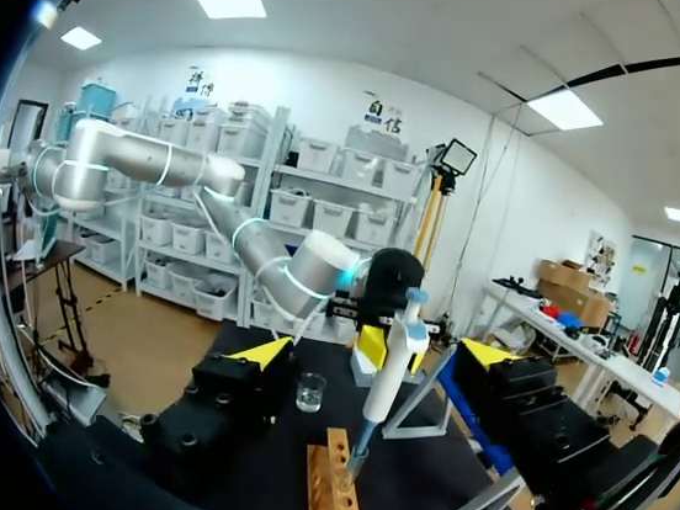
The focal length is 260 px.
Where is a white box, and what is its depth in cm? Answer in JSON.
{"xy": [331, 217], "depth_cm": 178.5}
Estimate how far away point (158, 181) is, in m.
0.404
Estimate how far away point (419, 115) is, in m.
2.343
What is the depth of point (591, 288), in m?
3.378
